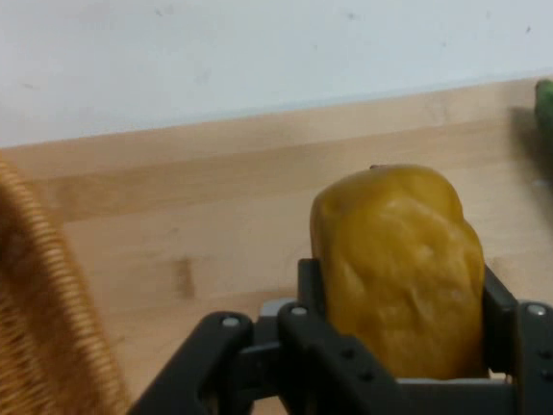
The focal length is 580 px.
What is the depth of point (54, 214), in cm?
31.1
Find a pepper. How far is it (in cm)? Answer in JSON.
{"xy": [397, 250], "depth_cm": 14.9}
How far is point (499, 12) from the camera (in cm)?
34.9
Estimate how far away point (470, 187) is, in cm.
32.1
